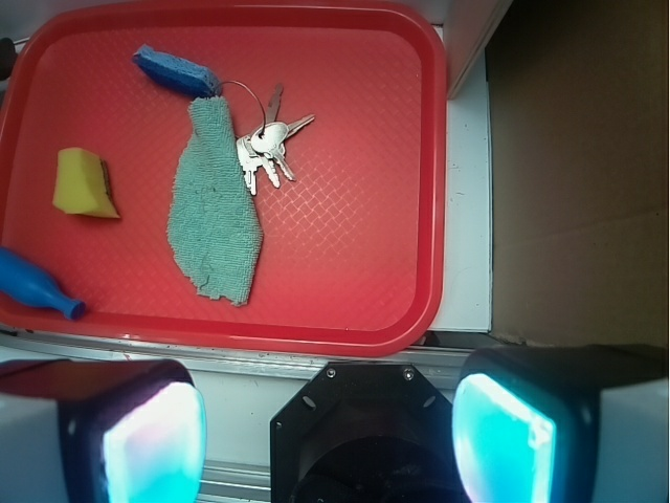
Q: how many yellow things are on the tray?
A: just one
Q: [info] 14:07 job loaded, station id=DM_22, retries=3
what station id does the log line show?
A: the station id is DM_22.
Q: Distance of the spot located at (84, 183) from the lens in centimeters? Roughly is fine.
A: Roughly 27cm
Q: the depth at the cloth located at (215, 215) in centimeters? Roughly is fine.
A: Roughly 29cm
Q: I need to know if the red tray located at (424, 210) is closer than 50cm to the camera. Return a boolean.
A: True
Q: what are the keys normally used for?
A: they're used to lock and unlock things like doors.
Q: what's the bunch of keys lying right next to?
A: the keys are next to the teal cloth.
